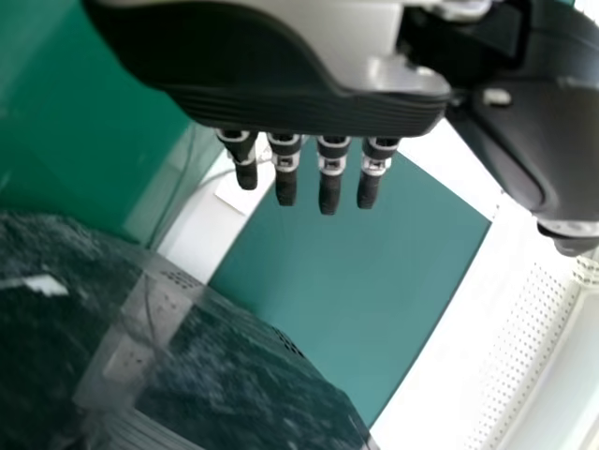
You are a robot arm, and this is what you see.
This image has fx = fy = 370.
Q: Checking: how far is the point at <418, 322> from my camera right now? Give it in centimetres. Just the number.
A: 67
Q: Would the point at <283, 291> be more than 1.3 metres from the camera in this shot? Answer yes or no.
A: no
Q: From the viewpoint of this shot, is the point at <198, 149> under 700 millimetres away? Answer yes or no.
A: yes
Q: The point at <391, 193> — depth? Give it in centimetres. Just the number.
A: 67
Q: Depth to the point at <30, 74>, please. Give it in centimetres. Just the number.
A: 15
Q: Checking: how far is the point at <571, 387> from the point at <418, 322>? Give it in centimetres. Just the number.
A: 42
